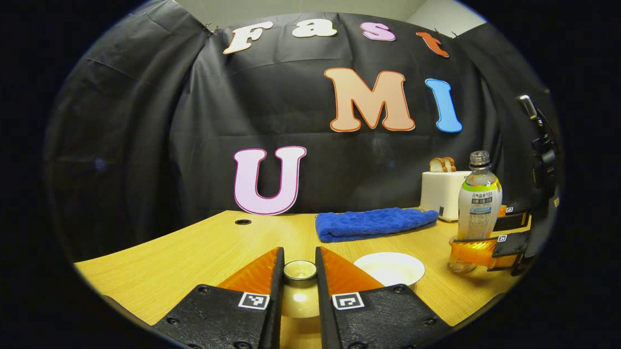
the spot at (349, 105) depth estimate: 63 centimetres
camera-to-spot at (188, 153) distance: 54 centimetres
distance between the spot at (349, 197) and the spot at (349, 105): 41 centimetres
